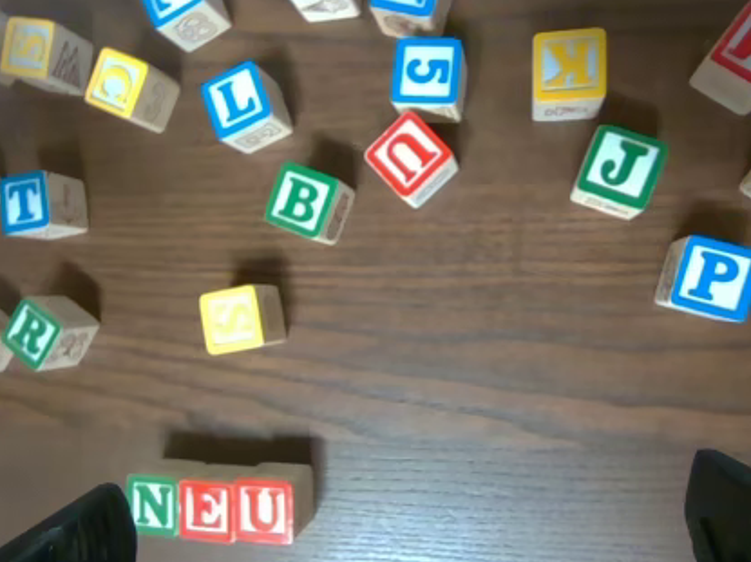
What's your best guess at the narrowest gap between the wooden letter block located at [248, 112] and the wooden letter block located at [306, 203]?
Around 23 mm
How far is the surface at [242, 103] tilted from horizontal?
Around 1°
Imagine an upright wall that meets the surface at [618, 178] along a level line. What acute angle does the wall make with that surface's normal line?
Around 1°
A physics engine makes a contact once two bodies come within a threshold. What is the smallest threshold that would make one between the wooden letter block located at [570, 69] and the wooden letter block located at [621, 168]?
Around 9 mm
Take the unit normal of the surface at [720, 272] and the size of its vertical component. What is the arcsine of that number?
Around 89°
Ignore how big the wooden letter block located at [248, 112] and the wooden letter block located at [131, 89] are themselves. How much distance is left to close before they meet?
Around 30 mm
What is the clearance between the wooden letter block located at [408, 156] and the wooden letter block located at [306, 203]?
Around 16 mm
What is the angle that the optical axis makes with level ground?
Around 76°
